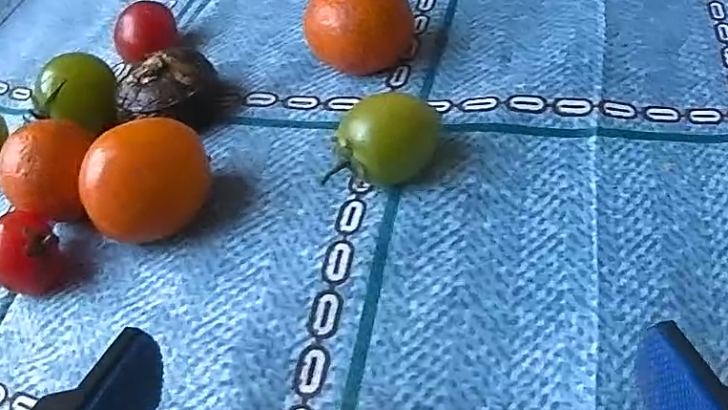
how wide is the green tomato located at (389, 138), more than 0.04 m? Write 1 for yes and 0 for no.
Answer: 0
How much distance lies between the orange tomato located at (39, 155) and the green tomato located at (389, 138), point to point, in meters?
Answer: approx. 0.112 m
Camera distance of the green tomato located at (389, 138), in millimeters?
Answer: approx. 167 mm
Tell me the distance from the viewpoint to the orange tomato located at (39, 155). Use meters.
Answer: approx. 0.164 m
